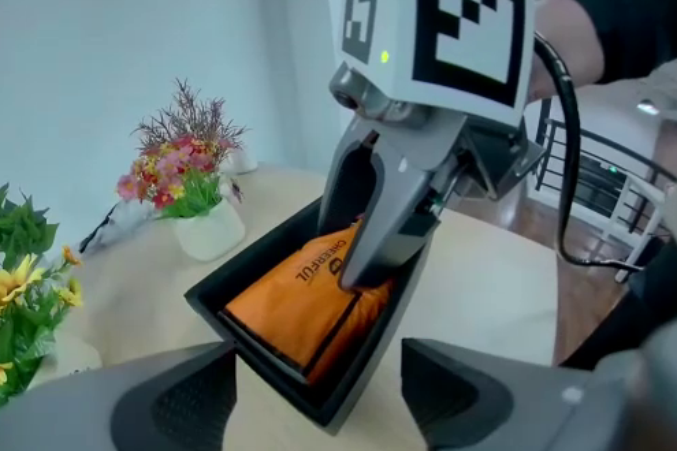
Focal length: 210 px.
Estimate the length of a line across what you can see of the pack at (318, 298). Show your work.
Physical size ≈ 7.9 cm
Endpoints: (286, 258), (353, 341)
Size in the image = √((353 - 286)² + (341 - 258)²) = 107 px
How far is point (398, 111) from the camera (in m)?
0.100
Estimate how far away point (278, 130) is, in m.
0.924
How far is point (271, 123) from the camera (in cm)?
88.4
